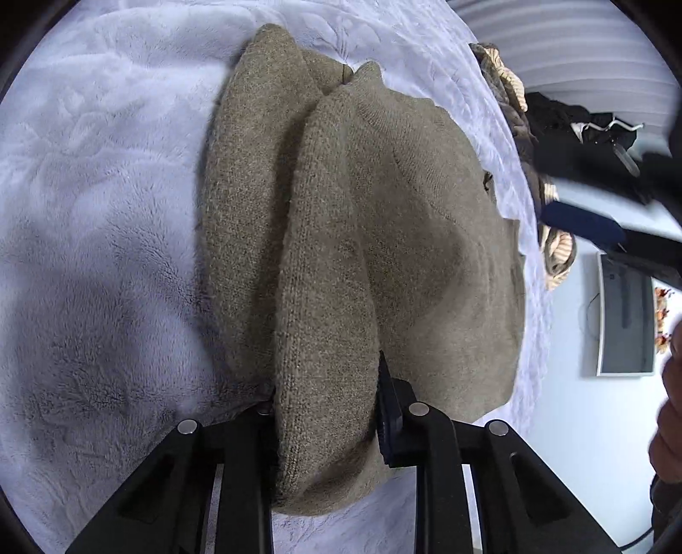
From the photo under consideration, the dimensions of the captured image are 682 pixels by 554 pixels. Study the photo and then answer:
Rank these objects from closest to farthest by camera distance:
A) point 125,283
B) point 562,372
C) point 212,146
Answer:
point 125,283
point 212,146
point 562,372

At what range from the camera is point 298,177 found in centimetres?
10.9

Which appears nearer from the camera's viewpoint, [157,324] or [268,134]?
[157,324]

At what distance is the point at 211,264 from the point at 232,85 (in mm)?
100

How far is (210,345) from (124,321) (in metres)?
0.043

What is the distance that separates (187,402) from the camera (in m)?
0.099

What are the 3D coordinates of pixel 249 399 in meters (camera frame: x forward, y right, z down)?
(0.115, -0.045, 0.053)

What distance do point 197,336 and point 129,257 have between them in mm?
48

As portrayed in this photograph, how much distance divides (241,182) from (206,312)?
62 mm

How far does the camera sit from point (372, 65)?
18.0cm

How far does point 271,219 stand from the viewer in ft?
0.379

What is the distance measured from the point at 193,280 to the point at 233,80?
0.364 ft

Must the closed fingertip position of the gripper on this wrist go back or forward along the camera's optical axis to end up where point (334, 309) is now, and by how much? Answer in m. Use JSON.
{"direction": "back", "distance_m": 0.026}

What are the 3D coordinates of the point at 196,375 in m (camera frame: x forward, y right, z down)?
(0.104, -0.068, 0.039)

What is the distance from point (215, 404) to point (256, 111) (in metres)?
0.153

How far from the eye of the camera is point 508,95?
53.8 centimetres

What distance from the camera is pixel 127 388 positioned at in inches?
3.02

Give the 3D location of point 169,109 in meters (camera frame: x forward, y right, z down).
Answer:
(0.083, -0.083, -0.087)

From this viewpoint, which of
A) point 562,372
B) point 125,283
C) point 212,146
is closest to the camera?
point 125,283

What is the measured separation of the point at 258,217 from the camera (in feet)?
0.371

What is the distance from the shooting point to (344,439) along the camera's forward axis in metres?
0.092

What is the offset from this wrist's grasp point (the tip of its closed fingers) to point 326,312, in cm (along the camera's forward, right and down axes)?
(-2.8, -0.6, -2.7)

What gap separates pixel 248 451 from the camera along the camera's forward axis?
0.068 metres

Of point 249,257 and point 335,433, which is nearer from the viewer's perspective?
point 335,433

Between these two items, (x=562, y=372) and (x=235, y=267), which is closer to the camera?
(x=235, y=267)

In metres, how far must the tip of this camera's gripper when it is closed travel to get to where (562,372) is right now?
1.009

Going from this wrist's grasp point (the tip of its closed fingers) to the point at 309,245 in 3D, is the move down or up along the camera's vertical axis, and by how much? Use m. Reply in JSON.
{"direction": "up", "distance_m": 0.053}
